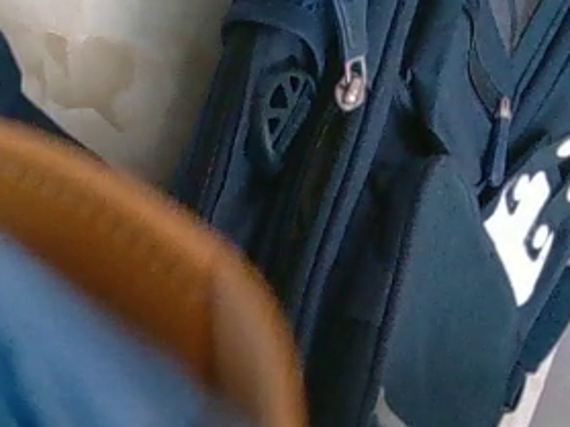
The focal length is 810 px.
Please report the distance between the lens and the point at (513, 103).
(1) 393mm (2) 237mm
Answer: 1
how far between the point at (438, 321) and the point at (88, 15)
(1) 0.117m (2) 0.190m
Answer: 2
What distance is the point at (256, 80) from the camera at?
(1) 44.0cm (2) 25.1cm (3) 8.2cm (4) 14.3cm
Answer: 2
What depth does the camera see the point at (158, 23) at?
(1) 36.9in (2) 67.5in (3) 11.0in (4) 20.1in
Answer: 3
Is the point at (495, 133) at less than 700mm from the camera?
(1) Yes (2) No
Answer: 1
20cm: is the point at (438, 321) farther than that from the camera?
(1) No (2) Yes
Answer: 2
